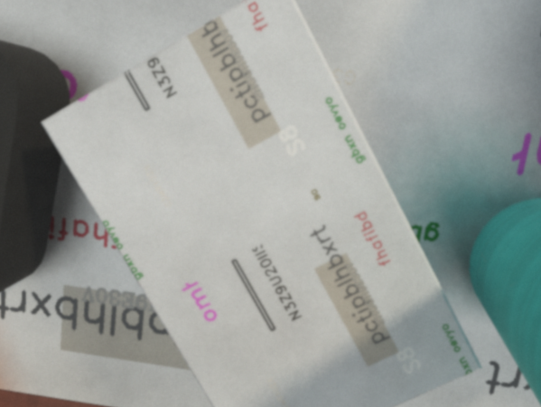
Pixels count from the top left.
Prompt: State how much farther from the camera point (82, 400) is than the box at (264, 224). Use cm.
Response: 5.4

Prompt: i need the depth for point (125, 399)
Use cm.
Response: 18.5

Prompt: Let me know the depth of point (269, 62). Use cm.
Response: 12.5

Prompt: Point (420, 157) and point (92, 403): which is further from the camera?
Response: point (92, 403)

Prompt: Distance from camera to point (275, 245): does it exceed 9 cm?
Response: yes

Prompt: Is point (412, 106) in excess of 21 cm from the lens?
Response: no

